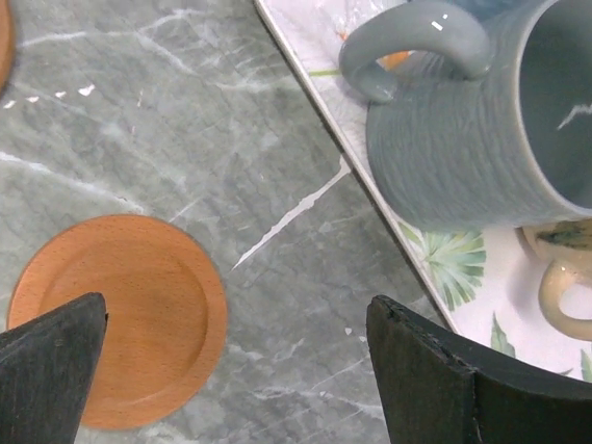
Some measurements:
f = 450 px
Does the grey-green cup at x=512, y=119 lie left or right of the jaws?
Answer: Looks like right.
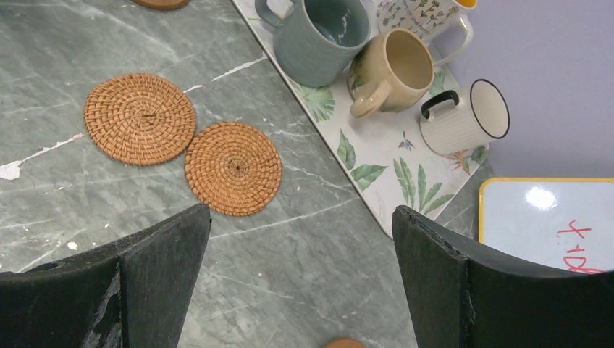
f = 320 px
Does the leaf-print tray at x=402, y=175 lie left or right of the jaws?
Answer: Looks like right.
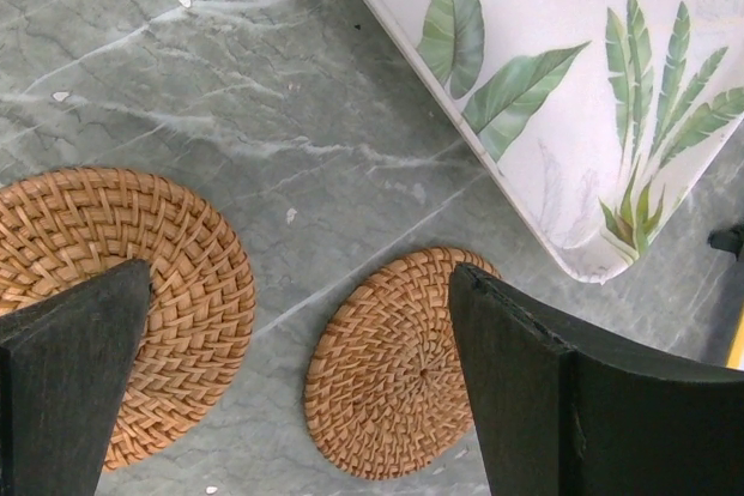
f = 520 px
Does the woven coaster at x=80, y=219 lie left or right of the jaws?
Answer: Looks like left.
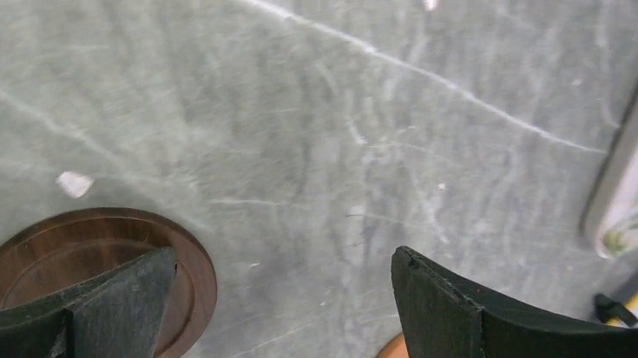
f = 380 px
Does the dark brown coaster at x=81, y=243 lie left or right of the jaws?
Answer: Looks like left.
